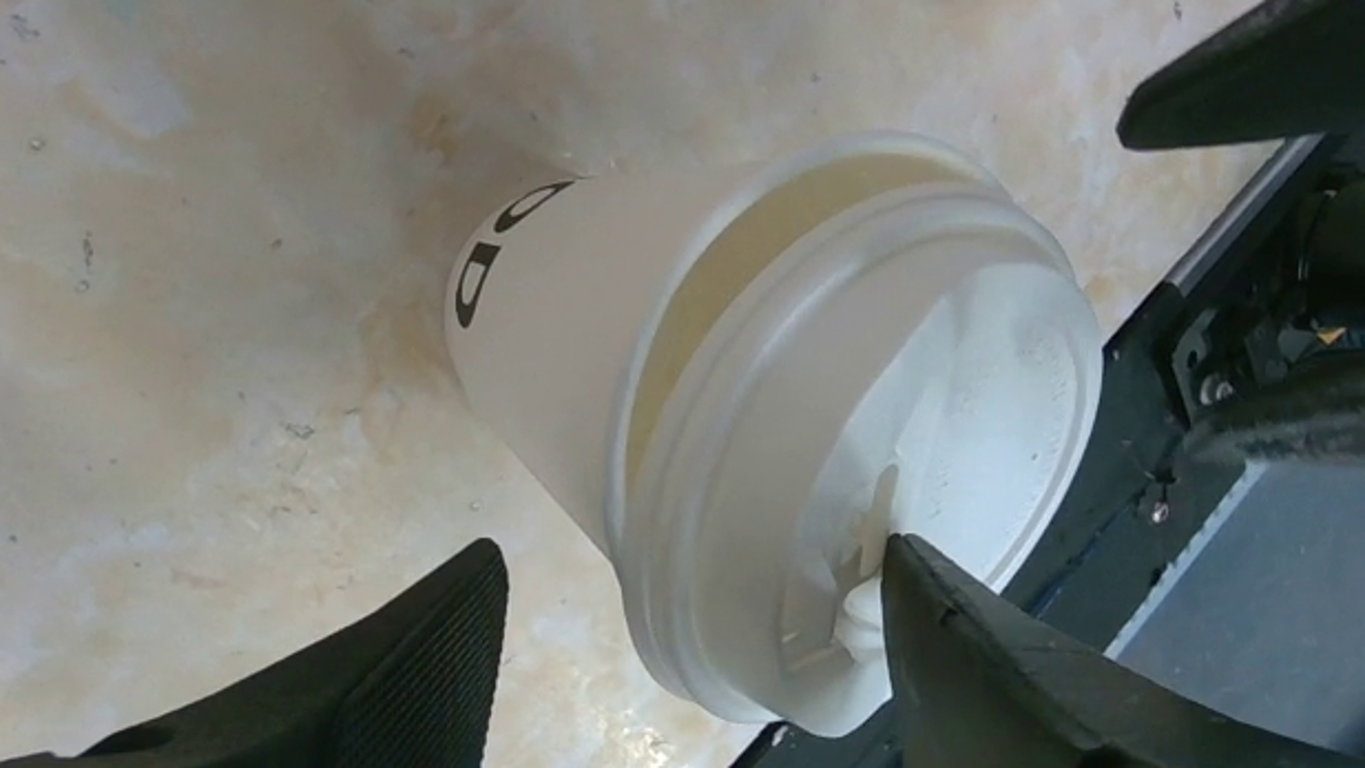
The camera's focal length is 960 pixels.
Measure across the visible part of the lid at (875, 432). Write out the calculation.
True size ≈ 8.6 cm
Edge pixels: (684, 694), (1032, 220)
Size in the image = √((1032 - 684)² + (694 - 220)²) = 588 px
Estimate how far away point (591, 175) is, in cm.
22.9
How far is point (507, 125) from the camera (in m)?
0.21
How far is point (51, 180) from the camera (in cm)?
17.3
